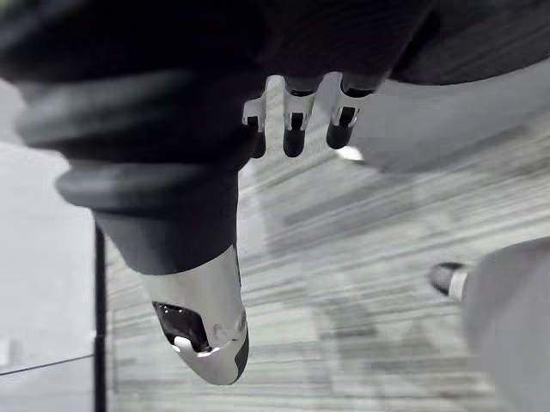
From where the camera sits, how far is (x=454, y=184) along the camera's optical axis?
51.6 cm

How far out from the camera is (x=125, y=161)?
7.9 centimetres

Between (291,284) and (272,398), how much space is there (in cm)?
27.5

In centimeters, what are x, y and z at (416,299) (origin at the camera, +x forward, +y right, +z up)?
(51.3, 29.3, -16.5)

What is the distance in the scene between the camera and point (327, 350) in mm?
584

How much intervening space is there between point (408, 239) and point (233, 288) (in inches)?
19.01

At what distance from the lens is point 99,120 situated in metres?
0.071

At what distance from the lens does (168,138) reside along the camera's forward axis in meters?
0.077

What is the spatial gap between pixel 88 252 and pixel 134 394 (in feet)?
2.117

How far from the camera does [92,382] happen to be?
3.395ft

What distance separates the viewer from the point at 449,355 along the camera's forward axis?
46.9 centimetres

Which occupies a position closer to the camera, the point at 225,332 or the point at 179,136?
the point at 179,136

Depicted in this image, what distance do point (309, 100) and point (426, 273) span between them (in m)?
0.484

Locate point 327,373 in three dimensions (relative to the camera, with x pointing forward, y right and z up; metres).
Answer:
(0.575, 0.134, -0.350)

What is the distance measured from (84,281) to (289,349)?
98.5 cm

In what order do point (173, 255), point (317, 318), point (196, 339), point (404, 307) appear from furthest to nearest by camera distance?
point (317, 318) > point (404, 307) > point (196, 339) > point (173, 255)

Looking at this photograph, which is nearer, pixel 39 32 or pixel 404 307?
pixel 39 32

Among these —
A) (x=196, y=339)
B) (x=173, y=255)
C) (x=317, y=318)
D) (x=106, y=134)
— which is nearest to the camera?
(x=106, y=134)

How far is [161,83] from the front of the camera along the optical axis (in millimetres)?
72

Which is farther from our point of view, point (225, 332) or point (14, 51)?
point (225, 332)

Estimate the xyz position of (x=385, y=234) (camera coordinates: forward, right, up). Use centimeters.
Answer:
(56.5, 25.6, -4.2)

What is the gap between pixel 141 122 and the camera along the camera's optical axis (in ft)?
0.238

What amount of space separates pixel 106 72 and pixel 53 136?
0.112 ft
